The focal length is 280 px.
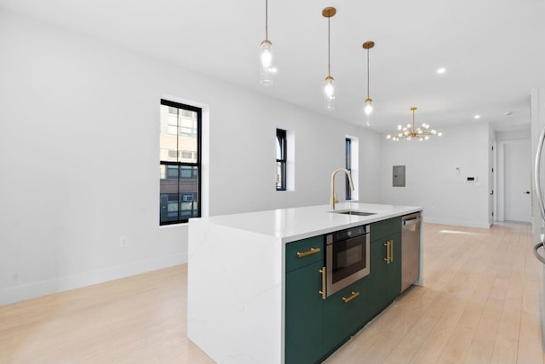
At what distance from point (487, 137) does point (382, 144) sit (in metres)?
2.62

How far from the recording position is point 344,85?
4603 mm

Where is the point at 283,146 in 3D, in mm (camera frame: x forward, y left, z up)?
(5690, -213, 702)

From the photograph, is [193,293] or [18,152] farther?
[18,152]

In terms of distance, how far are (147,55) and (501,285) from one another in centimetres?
485

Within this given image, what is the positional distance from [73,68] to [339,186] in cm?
558

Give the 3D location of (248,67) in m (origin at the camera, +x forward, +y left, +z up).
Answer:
(3.83, 0.33, 1.54)

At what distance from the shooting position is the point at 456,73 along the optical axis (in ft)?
13.2

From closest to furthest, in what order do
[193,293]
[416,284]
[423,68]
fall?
1. [193,293]
2. [416,284]
3. [423,68]

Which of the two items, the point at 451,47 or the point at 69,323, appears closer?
the point at 69,323

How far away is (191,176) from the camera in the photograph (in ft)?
13.5

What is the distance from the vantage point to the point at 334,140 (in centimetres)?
671

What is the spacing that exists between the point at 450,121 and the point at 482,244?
3412 mm

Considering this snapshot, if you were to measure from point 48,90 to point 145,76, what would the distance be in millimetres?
1018

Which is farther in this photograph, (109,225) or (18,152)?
(109,225)

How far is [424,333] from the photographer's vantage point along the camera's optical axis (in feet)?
6.86

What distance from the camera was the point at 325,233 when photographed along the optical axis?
5.49 ft

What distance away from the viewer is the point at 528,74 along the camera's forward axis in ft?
13.2

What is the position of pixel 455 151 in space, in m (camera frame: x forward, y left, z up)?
(7.59, -4.88, 0.81)

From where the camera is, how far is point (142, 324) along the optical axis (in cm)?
219

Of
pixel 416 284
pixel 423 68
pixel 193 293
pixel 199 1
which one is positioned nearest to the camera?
pixel 193 293

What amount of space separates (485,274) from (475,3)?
298 cm

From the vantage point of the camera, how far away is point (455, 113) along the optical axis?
6334 millimetres
